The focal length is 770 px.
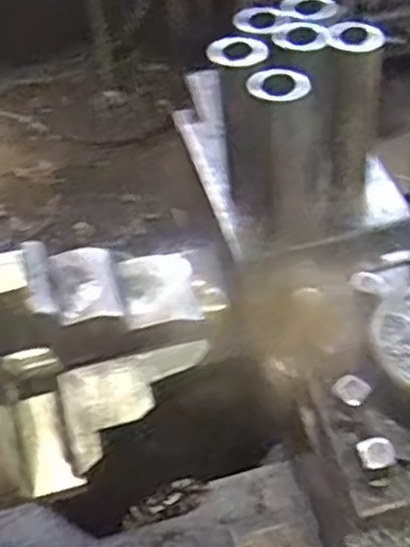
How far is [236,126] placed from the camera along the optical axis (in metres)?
0.71

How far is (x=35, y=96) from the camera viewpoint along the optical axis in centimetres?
238.7

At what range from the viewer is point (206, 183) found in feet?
2.66

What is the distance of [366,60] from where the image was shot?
68.6cm

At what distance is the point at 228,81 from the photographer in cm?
69.1

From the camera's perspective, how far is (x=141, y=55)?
7.608 feet

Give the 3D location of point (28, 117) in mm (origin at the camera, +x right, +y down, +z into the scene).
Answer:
(-520, -469, 2386)

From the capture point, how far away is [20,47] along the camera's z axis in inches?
93.23

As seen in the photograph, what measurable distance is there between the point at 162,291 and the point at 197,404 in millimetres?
379

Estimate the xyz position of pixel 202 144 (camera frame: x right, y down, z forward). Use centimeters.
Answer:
(0.0, -14.1, 84.1)

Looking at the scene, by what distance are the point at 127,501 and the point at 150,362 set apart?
435mm

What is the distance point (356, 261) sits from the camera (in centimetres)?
73.2

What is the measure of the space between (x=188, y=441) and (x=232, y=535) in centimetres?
31.7

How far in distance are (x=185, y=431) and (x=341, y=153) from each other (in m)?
0.39

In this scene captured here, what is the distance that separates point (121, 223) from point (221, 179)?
1.27 metres

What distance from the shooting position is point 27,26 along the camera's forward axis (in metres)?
2.34

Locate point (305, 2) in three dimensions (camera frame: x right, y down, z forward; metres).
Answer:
(0.098, -0.260, 0.726)
